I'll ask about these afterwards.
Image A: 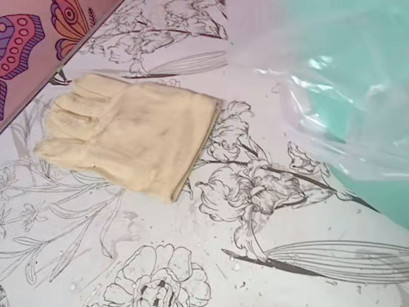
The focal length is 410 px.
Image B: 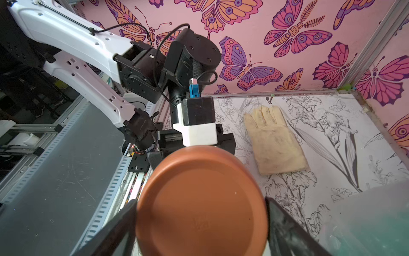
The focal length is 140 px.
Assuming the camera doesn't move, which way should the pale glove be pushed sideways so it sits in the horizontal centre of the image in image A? Right
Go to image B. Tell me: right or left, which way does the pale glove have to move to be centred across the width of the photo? Left
